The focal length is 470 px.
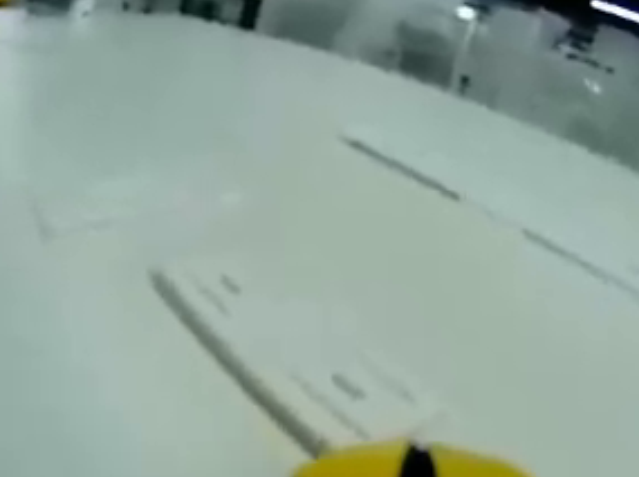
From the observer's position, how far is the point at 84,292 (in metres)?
0.16

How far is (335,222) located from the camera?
249mm

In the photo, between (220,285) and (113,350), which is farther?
(220,285)

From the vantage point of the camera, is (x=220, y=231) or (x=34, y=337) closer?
(x=34, y=337)

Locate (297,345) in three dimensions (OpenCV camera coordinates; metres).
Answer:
(-0.008, 0.036, 0.157)

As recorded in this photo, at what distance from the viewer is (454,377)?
155 mm

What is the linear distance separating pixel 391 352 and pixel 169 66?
1.756 feet

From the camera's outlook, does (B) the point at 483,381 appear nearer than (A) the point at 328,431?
No

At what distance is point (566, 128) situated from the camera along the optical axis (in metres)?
0.95

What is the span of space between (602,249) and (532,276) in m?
0.10

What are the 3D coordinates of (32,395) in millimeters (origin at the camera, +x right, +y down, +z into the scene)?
(-85, 44, 112)

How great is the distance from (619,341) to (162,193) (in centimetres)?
24.3

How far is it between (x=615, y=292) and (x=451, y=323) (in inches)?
5.09

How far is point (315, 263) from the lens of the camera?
0.685ft

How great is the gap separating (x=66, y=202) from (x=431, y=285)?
182mm

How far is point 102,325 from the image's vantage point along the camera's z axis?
0.479 ft

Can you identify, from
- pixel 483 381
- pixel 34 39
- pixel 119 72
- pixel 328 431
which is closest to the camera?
pixel 328 431

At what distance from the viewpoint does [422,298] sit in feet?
0.65

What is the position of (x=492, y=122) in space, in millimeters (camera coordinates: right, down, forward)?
(269, -186, 694)

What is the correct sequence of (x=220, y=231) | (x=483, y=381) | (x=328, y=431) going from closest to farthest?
(x=328, y=431)
(x=483, y=381)
(x=220, y=231)

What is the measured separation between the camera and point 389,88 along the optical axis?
0.73m

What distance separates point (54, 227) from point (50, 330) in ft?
0.23

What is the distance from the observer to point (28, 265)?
6.41 inches
